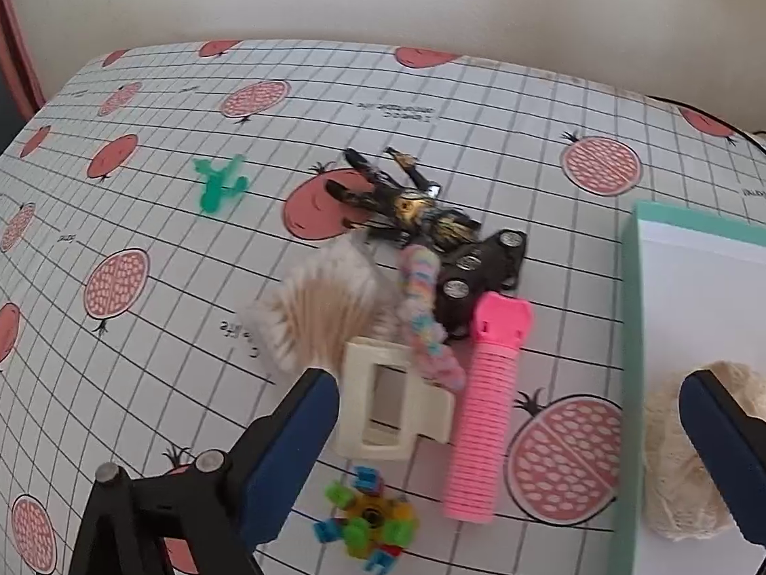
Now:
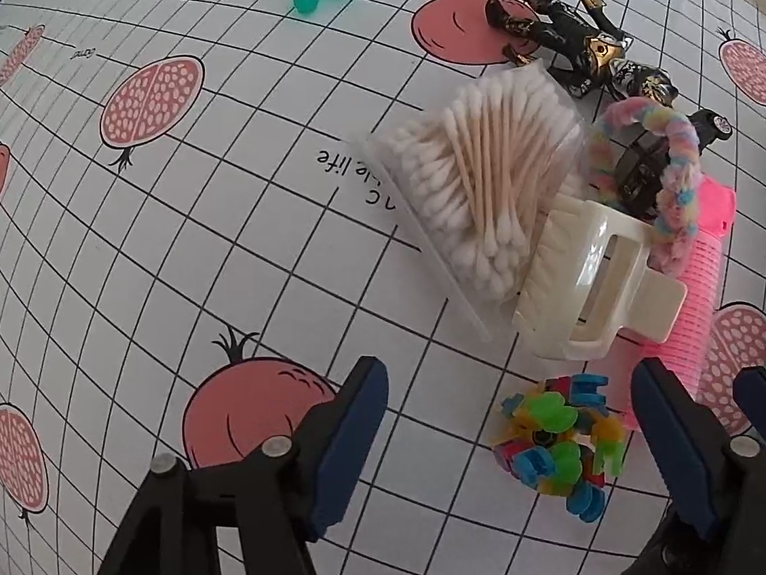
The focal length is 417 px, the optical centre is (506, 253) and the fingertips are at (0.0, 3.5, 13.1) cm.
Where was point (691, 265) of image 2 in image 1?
[477, 375]
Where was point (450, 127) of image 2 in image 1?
[284, 300]
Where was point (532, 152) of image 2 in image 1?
[340, 308]
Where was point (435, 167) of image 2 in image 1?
[276, 329]
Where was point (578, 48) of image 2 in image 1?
[389, 210]
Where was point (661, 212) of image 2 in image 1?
[408, 339]
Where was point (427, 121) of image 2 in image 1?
[276, 295]
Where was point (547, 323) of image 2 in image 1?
[342, 434]
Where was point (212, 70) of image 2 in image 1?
[154, 261]
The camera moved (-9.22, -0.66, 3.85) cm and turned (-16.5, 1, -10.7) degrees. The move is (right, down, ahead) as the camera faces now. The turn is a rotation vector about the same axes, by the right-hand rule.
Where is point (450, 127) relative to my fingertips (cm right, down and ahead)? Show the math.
Match in image 1: (284, 300)
Lens distortion: too large to triangulate
Depth ≈ 14.3 cm
Right of the camera ≈ -2.0 cm
Down from the camera ≈ -4.5 cm
From the fingertips = (right, down, depth) − fingertips = (-2.0, -4.5, 14.3) − (0.0, 3.5, 13.1) = (-2.0, -8.0, 1.2) cm
Between the fingers? no
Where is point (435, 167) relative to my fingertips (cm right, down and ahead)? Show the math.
Match in image 1: (276, 329)
Lens distortion: too large to triangulate
Depth ≈ 14.1 cm
Right of the camera = (x − centre x) × depth / focal length = (435 − 506) × 14.1 / 417 = -2.4 cm
Down from the camera = (y − centre y) × depth / focal length = (167 − 253) × 14.1 / 417 = -2.9 cm
From the fingertips = (right, down, depth) − fingertips = (-2.4, -2.9, 14.1) − (0.0, 3.5, 13.1) = (-2.4, -6.4, 1.0) cm
Between the fingers? no
